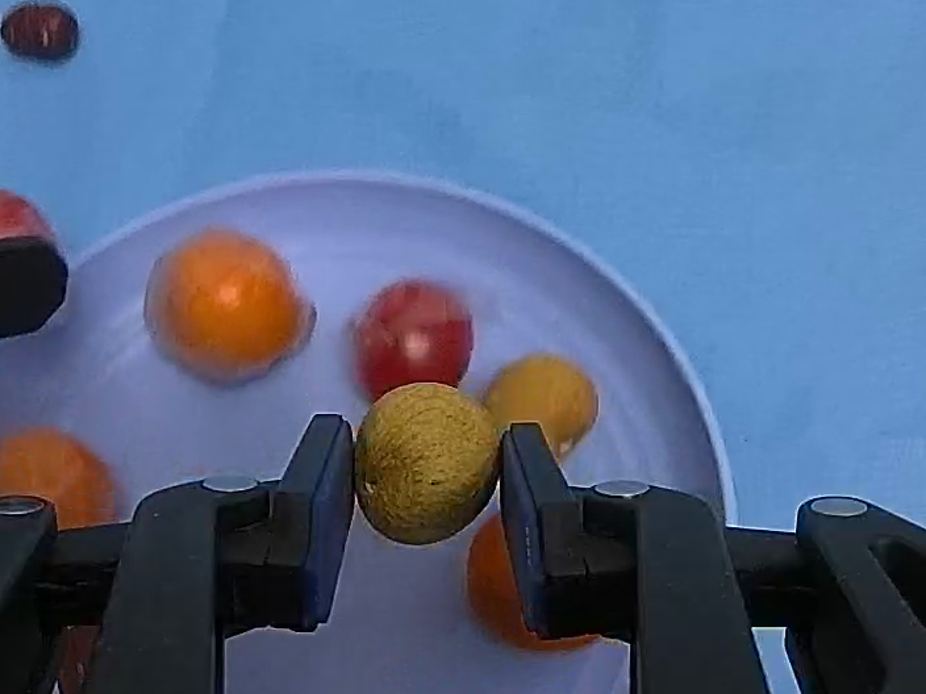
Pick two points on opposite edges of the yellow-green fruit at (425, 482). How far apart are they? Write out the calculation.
True size ≈ 2.4 cm
Edges: (423, 542), (429, 382)
Size in the image = √((429 − 423)² + (542 − 382)²) = 160 px
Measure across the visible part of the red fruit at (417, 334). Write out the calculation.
True size ≈ 2.9 cm
Edges: (355, 346), (471, 325)
Size in the image = √((471 − 355)² + (346 − 325)²) = 118 px
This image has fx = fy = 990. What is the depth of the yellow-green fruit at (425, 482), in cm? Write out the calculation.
Depth = focal length × true size ÷ size in the image = 990 × 2.4 ÷ 160 = 14.8 cm
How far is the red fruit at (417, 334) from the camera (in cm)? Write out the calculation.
Depth = focal length × true size ÷ size in the image = 990 × 2.9 ÷ 118 = 24.3 cm
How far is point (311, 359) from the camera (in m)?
0.25
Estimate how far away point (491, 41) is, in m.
0.32
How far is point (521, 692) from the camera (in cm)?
19.6
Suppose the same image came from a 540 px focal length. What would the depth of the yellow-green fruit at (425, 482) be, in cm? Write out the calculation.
Depth = focal length × true size ÷ size in the image = 540 × 2.4 ÷ 160 = 8.1 cm
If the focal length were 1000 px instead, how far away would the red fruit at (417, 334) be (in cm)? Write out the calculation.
Depth = focal length × true size ÷ size in the image = 1000 × 2.9 ÷ 118 = 24.6 cm
